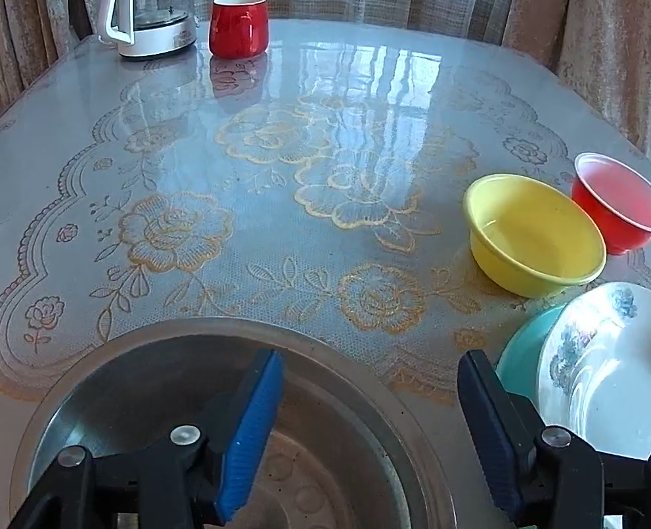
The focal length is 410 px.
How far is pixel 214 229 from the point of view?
29.2 cm

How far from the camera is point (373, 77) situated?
0.517 m

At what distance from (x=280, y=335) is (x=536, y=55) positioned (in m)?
1.065

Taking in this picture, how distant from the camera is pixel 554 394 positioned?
0.164m

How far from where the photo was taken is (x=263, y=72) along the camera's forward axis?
19.61 inches

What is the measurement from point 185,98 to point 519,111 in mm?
451

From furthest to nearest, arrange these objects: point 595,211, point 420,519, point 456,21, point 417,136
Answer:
point 456,21, point 417,136, point 595,211, point 420,519

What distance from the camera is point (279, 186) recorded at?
331 millimetres

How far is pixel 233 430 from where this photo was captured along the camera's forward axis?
0.274ft

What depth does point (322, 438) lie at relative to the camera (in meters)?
0.174

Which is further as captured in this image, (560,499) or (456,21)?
(456,21)

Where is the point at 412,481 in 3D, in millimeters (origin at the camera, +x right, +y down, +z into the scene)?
(31, 84, 137)

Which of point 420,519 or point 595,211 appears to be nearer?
point 420,519

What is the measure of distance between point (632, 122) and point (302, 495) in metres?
1.114

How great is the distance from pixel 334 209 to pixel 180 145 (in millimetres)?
173

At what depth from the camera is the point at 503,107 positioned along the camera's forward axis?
50.1 centimetres

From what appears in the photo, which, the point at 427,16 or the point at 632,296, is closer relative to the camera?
the point at 632,296

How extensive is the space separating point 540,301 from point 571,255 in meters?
0.051

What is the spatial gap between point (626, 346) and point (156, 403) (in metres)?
0.273

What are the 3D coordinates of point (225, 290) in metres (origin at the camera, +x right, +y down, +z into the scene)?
(-0.065, 0.017, 0.256)

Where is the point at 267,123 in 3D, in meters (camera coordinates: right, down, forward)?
(-0.064, -0.147, 0.404)

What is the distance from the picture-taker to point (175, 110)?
1.357ft

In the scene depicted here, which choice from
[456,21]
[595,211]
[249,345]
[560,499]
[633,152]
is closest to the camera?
[560,499]
